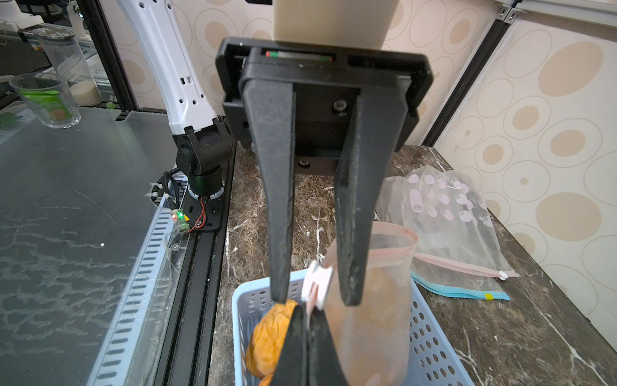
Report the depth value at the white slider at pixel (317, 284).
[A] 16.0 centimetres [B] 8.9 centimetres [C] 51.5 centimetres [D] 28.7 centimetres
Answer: B
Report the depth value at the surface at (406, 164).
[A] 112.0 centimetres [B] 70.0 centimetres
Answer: B
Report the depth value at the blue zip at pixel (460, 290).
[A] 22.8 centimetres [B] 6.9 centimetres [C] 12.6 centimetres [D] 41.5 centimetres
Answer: D
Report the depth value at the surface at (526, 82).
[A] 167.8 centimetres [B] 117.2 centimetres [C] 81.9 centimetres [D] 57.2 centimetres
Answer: D
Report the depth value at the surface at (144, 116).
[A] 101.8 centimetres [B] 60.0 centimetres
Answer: B
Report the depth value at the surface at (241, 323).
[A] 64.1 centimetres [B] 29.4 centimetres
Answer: B
